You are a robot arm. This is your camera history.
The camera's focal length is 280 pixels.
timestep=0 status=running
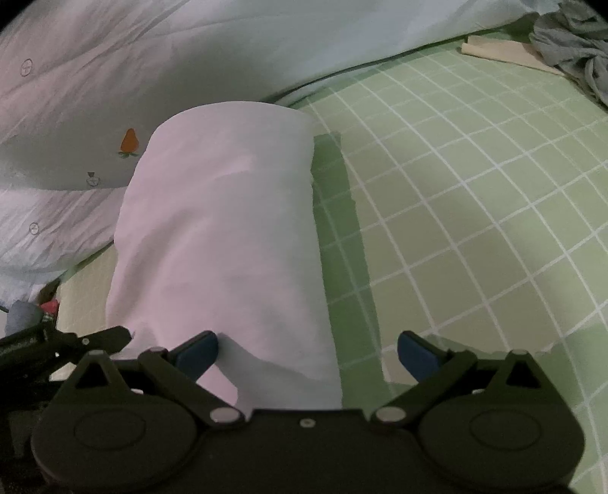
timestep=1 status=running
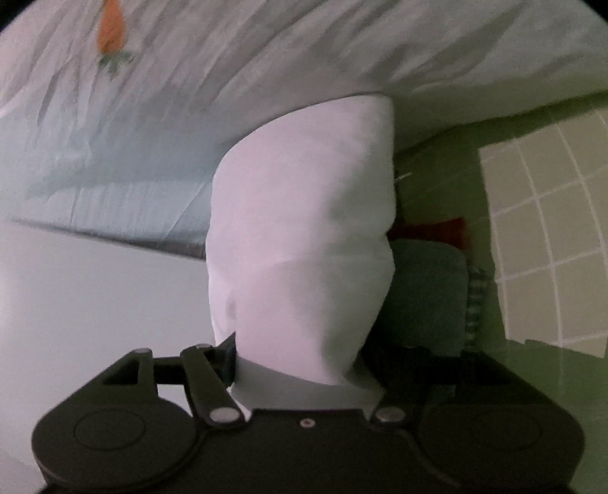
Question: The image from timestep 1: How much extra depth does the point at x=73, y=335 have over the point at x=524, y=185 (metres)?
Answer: The point at x=73, y=335 is farther by 0.21 m.

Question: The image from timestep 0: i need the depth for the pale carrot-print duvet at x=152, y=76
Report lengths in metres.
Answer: Somewhere near 0.24 m.

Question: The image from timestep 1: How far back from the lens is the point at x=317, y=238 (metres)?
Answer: 0.10 m or so.

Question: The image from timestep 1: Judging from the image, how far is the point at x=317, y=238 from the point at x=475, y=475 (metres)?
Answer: I'd say 0.09 m.

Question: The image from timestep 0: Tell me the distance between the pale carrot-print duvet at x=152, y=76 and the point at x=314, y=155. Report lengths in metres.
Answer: About 0.22 m, straight-line.

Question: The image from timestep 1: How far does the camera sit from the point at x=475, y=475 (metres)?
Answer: About 0.03 m.

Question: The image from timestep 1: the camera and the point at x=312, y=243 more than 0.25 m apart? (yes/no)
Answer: no

